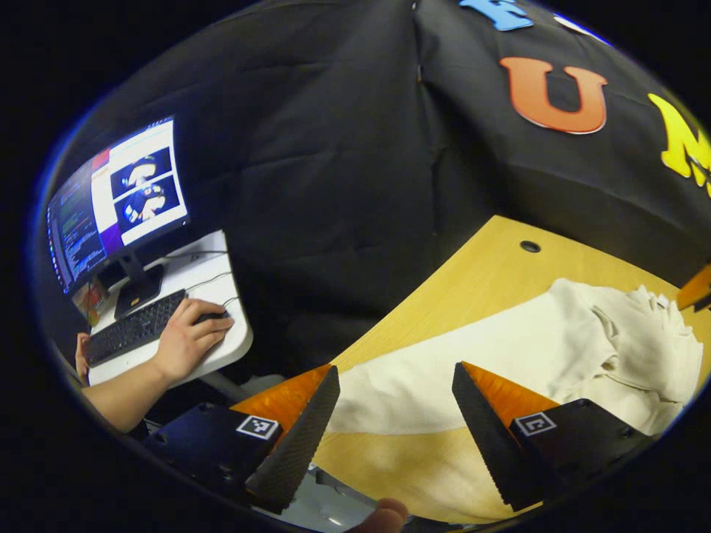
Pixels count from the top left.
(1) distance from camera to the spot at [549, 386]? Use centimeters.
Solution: Approximately 17.1 cm.
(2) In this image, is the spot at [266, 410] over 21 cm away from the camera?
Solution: no
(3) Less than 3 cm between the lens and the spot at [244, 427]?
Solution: no
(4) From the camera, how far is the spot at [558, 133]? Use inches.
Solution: Roughly 13.1 in from the viewpoint.
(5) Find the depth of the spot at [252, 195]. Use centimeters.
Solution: 65.6 cm or so.
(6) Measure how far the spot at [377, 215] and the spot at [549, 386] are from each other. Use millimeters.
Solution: Straight line: 694 mm.
